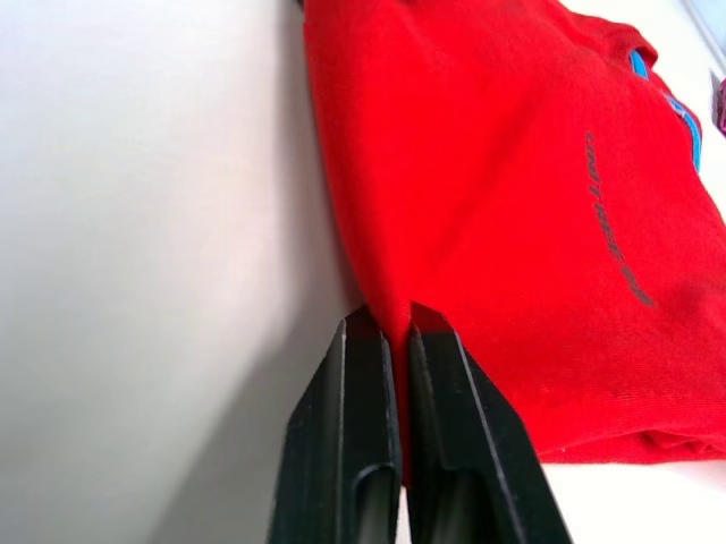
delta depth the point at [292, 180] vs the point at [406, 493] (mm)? 41 mm
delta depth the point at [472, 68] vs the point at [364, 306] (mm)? 64 mm
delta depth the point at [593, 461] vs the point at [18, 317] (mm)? 57 mm
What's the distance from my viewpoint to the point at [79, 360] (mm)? 74 mm
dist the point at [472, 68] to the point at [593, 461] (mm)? 129 mm
